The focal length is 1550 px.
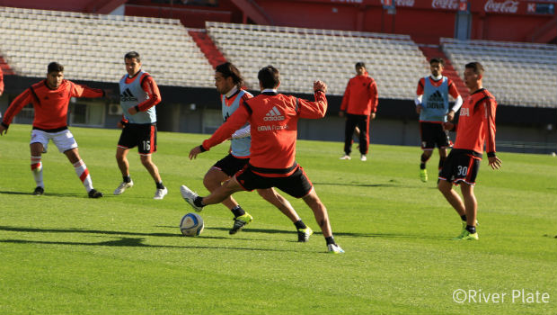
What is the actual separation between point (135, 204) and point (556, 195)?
12.0 m

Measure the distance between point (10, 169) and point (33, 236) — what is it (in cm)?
1373

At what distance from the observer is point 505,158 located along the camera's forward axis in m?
54.2

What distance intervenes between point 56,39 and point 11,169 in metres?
45.0

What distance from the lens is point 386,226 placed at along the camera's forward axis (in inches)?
837

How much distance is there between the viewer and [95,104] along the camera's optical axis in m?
71.3

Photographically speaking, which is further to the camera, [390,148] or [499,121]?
[499,121]

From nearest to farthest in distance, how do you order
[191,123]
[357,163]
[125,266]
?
[125,266] < [357,163] < [191,123]

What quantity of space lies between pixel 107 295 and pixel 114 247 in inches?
159

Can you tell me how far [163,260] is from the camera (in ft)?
48.3

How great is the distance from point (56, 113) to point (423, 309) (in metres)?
12.8

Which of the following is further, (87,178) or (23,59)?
(23,59)

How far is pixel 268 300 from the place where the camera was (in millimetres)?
12023

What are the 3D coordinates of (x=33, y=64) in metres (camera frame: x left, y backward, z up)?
(11.09, -70.37, 4.21)

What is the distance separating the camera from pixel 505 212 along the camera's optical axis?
25594mm

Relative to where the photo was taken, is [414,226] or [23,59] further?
[23,59]

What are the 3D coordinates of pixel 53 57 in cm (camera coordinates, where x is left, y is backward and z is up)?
(1045, -7212, 465)

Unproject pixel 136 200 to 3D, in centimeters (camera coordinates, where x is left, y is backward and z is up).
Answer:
(218, -2383, -65)

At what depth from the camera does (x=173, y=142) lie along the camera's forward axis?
50.7 m

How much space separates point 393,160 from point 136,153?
28.0 ft

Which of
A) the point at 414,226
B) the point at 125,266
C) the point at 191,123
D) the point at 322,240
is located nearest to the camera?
the point at 125,266

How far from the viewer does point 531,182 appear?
37.0 meters

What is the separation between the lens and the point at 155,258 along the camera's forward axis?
14852 mm
